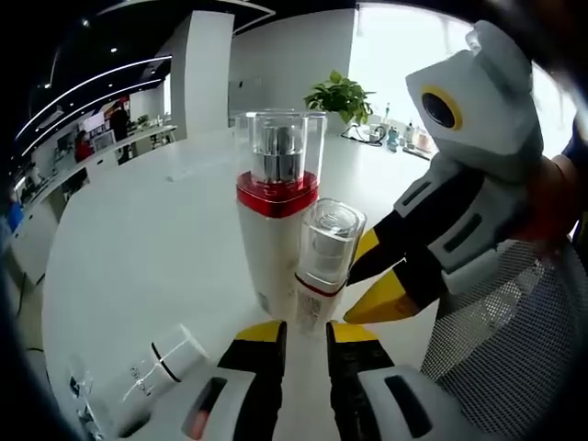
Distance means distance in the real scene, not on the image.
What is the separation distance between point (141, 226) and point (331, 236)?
13.45 inches

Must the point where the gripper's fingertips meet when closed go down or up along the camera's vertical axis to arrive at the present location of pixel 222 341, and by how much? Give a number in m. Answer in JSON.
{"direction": "down", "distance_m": 0.048}

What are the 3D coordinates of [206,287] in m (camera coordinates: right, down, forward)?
(-0.106, 0.060, 0.187)

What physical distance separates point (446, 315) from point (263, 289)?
21.4 cm

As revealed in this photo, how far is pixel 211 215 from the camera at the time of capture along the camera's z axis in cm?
28.9

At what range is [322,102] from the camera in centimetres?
86.9

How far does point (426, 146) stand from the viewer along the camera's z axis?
1.07 m

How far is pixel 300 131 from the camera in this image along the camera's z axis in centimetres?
8.0

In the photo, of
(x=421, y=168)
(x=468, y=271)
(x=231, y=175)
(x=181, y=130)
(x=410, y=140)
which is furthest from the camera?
(x=181, y=130)

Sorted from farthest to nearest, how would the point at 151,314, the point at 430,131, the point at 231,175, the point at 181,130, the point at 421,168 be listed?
the point at 181,130 > the point at 421,168 > the point at 231,175 > the point at 151,314 > the point at 430,131

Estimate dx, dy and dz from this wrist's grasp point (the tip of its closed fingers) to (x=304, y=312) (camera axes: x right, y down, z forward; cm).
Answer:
(0.3, 0.5, 0.1)

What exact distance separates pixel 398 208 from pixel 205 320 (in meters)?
0.20

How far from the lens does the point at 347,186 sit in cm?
40.5

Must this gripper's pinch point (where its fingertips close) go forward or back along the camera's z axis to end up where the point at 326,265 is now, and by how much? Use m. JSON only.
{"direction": "back", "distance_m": 0.030}

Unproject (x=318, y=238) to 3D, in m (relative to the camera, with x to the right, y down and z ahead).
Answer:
(0.007, 0.003, 0.089)

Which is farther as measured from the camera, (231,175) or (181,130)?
(181,130)

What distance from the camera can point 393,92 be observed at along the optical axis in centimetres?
163.4

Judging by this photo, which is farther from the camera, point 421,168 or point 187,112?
point 187,112

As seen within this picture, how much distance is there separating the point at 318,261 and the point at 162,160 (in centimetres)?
74.4

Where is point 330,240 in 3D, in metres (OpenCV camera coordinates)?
(0.012, 0.004, 0.087)

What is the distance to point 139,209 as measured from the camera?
0.957 ft

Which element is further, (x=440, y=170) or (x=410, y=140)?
(x=410, y=140)

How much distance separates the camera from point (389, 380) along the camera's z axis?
0.149 feet

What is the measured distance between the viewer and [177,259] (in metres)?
0.21

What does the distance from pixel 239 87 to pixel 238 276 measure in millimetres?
3399

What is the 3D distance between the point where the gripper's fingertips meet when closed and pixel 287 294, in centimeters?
1.5

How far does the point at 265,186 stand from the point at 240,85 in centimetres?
343.4
